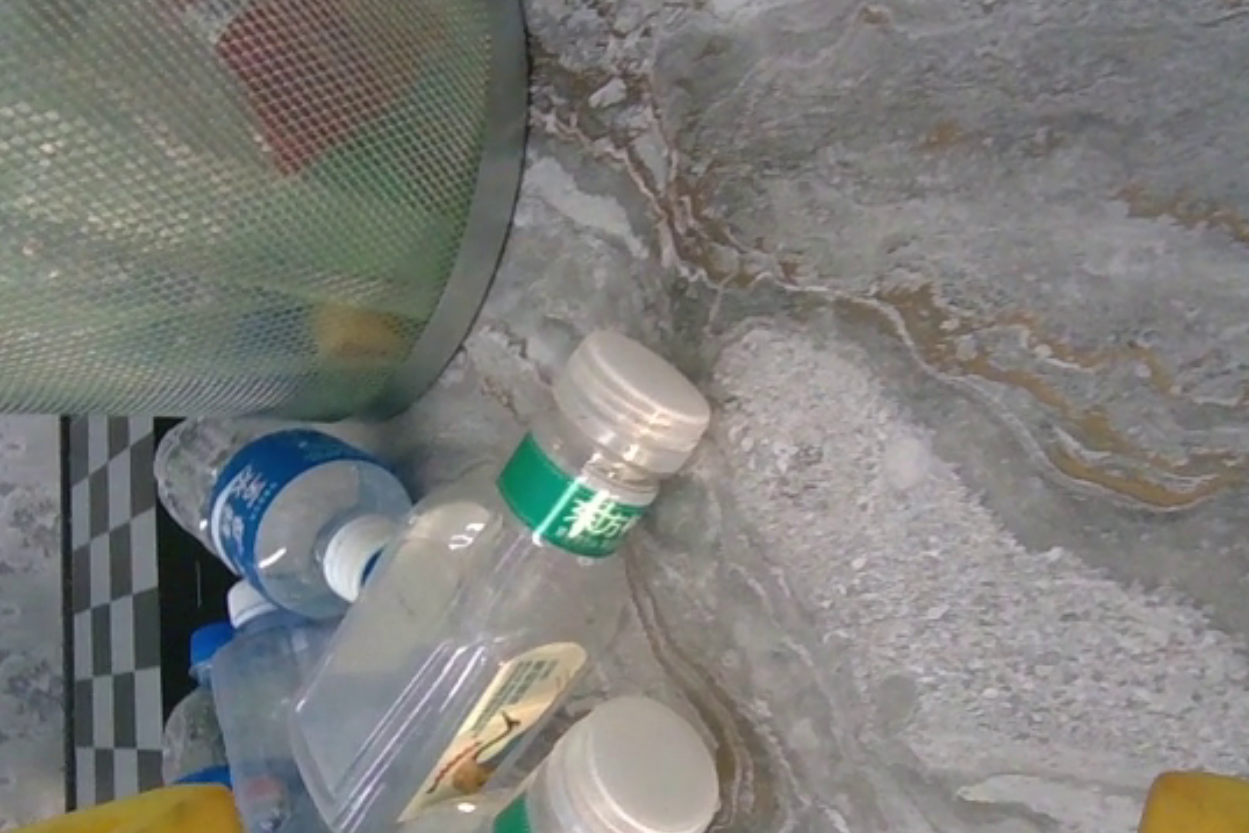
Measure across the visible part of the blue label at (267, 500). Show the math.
Physical size ~ 5.7 cm
Endpoints: (219, 552), (329, 436)
Size in pixels = sqrt((329 - 219)**2 + (552 - 436)**2) = 160 px
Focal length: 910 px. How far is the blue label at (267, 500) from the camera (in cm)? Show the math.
Distance = focal length * physical size / size in pixels = 910 * 5.7 / 160 = 32.4 cm
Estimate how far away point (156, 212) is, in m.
0.241
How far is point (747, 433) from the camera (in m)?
0.242
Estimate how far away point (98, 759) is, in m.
0.506
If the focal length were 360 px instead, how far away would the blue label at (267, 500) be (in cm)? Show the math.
Distance = focal length * physical size / size in pixels = 360 * 5.7 / 160 = 12.8 cm
